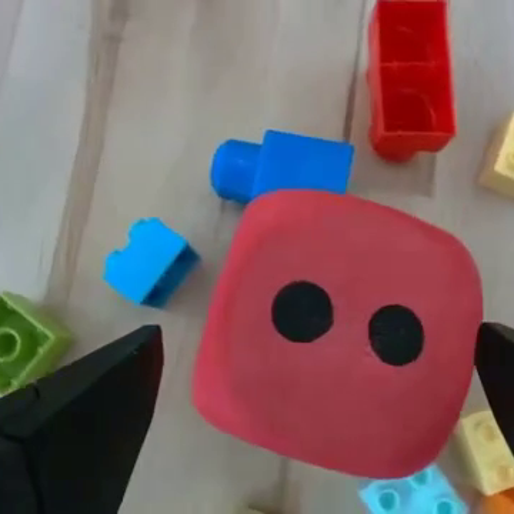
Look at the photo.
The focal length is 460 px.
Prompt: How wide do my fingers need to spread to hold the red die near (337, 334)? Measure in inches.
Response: around 3.1 inches

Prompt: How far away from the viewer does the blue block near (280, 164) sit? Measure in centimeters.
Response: around 19.1 centimeters

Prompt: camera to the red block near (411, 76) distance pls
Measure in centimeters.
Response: around 19.5 centimeters

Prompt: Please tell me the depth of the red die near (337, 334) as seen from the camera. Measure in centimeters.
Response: around 13.3 centimeters

